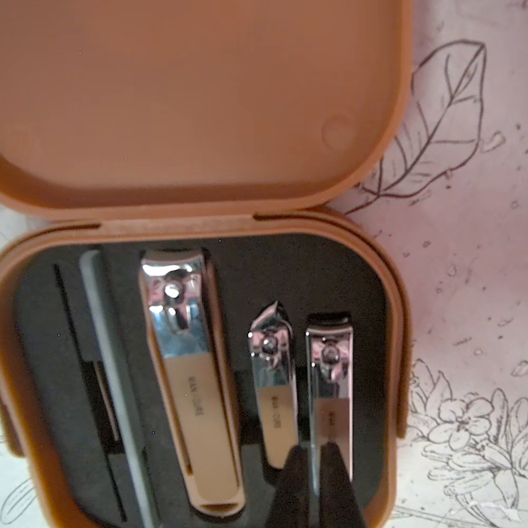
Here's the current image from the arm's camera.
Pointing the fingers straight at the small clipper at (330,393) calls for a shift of 0.004 metres right and 0.013 metres up.
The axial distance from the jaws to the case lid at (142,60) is 0.034 metres.
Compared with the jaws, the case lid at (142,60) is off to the left.
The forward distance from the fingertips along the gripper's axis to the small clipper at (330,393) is 0.012 metres.
